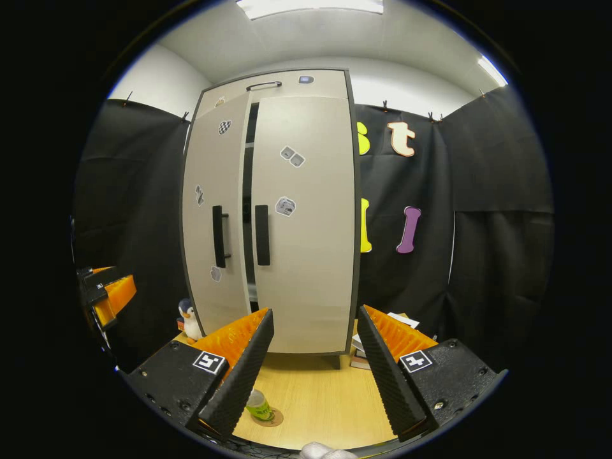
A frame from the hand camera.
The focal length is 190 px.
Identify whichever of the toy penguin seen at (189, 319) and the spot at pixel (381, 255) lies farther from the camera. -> Comparing the spot at pixel (381, 255) and the toy penguin seen at (189, 319), the more distant object is the spot at pixel (381, 255).
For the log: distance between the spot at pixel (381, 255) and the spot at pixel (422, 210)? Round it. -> The distance of the spot at pixel (381, 255) from the spot at pixel (422, 210) is about 0.41 metres.
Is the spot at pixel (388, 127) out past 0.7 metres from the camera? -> Yes.
